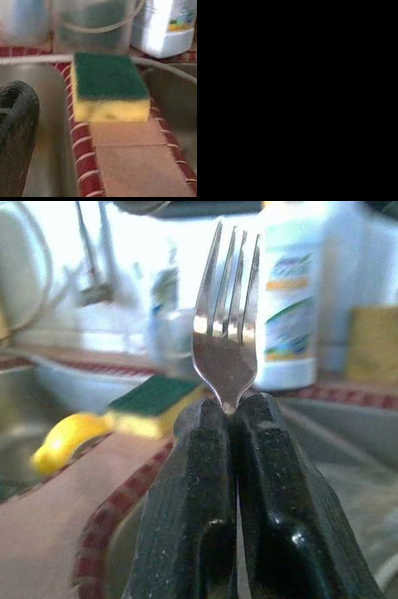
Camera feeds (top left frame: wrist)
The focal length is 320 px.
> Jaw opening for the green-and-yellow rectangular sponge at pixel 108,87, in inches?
about 2.7 inches
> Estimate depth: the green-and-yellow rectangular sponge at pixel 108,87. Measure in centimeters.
about 28.7 centimeters
